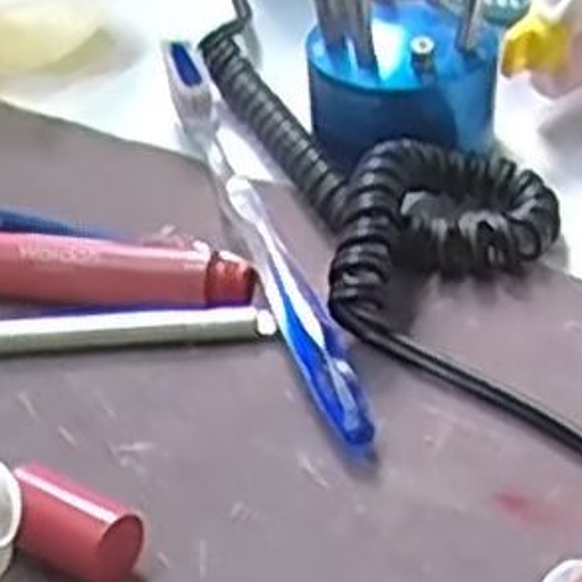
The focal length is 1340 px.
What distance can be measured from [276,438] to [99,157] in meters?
0.15

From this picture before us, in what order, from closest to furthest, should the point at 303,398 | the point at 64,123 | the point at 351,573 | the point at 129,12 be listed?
the point at 351,573 < the point at 303,398 < the point at 64,123 < the point at 129,12

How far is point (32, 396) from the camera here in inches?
13.36

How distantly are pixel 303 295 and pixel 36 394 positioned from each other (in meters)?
0.07

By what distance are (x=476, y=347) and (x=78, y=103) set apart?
0.19 metres

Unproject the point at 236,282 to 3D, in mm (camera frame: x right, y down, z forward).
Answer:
(-14, -2, 352)

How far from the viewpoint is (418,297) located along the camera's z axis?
1.193 ft

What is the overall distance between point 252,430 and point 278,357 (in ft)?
0.08

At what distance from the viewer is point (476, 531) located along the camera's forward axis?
0.968ft

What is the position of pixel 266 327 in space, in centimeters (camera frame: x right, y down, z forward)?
(-0.6, 1.0, 35.2)

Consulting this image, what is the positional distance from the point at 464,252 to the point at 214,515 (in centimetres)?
10.9

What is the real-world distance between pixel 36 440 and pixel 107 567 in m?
0.06

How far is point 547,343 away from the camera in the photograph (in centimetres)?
34.6

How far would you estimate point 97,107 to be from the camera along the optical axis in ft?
1.51

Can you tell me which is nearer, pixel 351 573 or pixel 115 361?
pixel 351 573

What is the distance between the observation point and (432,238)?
36.5 cm

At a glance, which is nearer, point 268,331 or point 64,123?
point 268,331

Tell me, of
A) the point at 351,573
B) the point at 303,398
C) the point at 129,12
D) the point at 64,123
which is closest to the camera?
the point at 351,573

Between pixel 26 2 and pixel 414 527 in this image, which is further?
pixel 26 2

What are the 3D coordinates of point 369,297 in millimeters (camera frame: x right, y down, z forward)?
(20, 2, 344)

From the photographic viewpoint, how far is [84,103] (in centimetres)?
46.5

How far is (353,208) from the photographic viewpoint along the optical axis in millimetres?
357

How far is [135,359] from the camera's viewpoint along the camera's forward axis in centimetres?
34.8
